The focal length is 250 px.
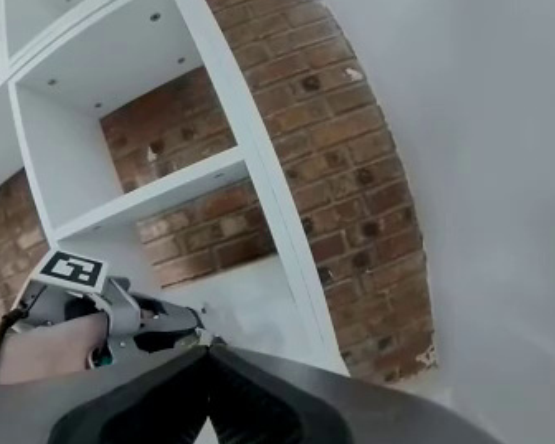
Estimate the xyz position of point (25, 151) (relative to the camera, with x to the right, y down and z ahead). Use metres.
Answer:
(-0.322, -0.099, 0.214)

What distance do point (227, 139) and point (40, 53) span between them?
392 millimetres

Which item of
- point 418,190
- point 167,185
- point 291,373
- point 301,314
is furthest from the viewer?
point 418,190

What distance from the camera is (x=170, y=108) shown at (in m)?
0.514

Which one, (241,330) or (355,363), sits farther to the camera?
(355,363)

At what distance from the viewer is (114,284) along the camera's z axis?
194mm

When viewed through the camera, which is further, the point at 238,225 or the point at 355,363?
the point at 355,363

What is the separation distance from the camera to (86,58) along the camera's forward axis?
25.4cm

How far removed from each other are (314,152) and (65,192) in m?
0.491

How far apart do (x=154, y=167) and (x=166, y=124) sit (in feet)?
0.349

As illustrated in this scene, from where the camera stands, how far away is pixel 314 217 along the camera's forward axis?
0.574m

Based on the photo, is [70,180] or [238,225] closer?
[70,180]

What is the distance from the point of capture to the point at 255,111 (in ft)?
0.781

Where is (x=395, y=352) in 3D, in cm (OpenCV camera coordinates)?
(33.5, 34.6, 63.9)

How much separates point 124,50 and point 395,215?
63.2 cm

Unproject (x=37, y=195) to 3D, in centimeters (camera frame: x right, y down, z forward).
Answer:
(-30.0, -3.6, 22.2)

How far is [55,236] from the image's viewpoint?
0.230 meters

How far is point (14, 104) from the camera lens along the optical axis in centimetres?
20.4

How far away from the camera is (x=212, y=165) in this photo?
244 mm

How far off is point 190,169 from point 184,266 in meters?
0.382

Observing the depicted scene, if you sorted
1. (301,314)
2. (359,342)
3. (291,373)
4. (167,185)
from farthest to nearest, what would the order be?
1. (359,342)
2. (301,314)
3. (167,185)
4. (291,373)

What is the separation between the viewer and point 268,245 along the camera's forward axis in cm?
57.0

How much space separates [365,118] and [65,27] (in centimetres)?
59.0
